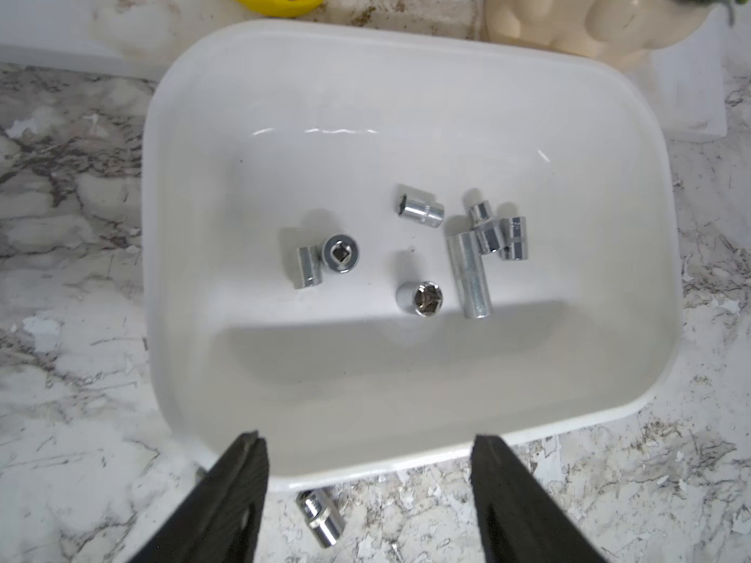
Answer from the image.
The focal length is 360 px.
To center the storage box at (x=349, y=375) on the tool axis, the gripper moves 1.0cm to the left and 6.2cm down.
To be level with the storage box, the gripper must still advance 8.6cm.
